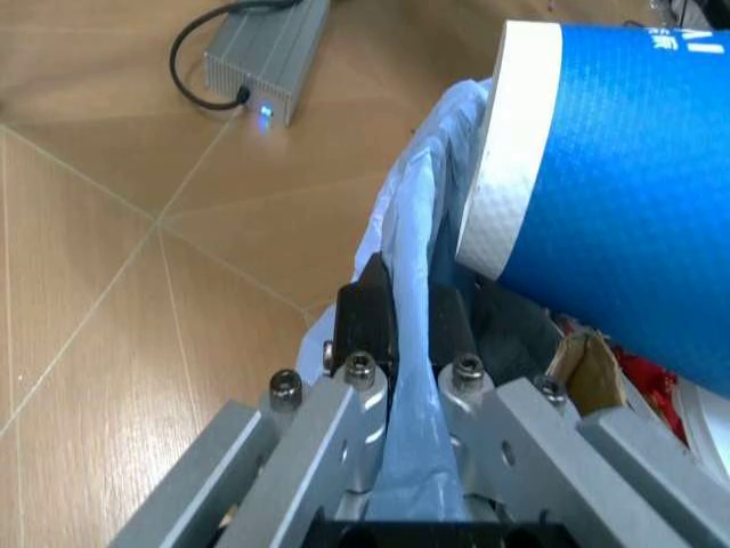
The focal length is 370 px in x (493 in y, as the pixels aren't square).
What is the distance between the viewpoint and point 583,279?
0.09 meters

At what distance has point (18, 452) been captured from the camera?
0.31 metres

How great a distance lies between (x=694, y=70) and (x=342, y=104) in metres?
0.58

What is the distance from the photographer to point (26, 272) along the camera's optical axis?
37.3 centimetres

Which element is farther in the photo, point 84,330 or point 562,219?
point 84,330

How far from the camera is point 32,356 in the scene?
13.57 inches

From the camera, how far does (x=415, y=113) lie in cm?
67.8

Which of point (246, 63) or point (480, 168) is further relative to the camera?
point (246, 63)

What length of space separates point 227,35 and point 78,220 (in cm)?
28.5

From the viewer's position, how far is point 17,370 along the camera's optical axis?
13.26 inches

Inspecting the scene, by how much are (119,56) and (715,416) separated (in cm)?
66.6

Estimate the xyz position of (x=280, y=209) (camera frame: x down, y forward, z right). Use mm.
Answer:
(-64, 499, -111)

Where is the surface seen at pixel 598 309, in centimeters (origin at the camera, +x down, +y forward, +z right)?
(0.8, 9.8, 6.3)

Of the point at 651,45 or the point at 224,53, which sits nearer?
the point at 651,45

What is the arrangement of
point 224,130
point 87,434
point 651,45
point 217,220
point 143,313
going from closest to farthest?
point 651,45, point 87,434, point 143,313, point 217,220, point 224,130

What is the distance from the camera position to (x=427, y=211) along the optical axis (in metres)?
0.12

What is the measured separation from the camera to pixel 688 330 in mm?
89

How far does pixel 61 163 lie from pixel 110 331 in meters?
0.18

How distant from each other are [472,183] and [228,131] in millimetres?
498

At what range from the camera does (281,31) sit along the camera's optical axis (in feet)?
1.95

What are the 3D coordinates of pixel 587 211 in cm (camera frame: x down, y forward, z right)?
(-1.1, 8.7, 5.3)

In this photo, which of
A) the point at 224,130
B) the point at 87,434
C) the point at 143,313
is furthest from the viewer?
the point at 224,130

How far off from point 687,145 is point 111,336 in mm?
444
